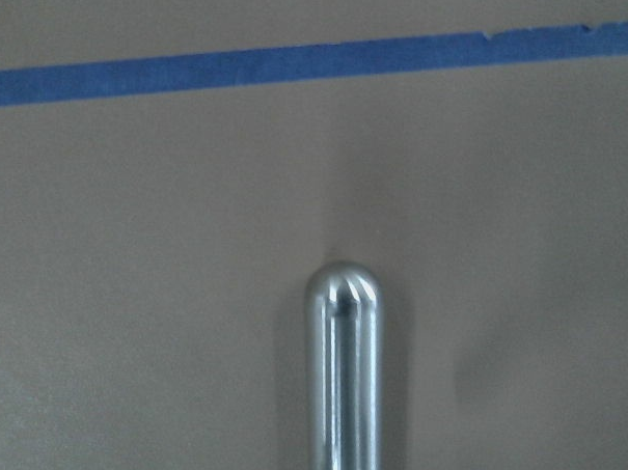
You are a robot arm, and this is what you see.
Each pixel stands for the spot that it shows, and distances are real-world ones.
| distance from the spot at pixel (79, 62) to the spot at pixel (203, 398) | 0.11 m |
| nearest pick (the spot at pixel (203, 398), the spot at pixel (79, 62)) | the spot at pixel (79, 62) |
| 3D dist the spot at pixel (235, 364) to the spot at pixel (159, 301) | 0.03 m |
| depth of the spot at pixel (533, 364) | 0.17 m |
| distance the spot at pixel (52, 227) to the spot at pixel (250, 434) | 0.10 m |
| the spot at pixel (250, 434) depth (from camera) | 0.17 m |
